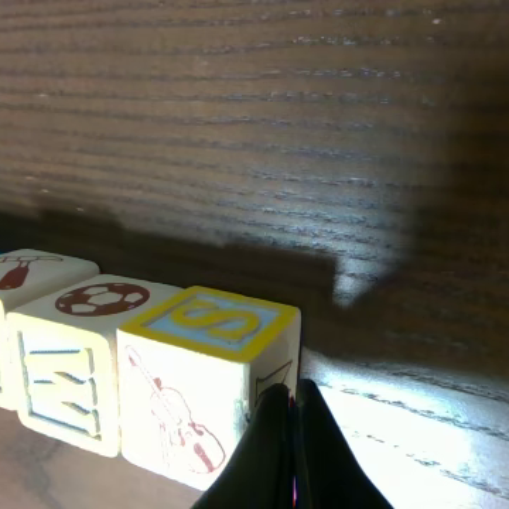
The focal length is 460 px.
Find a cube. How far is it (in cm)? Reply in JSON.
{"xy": [209, 347], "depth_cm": 8.5}
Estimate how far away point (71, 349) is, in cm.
9.3
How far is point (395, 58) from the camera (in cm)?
8.7
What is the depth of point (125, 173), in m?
0.117
